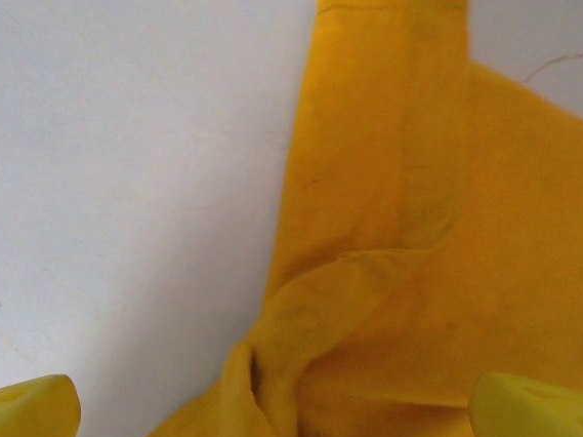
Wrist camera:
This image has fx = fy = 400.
Q1. How far is the shirt near <389, 339> from the end of the gripper fingers? [millimeters] A rough figure will do. Say it as you would aloud.
A1. seventy-two millimetres

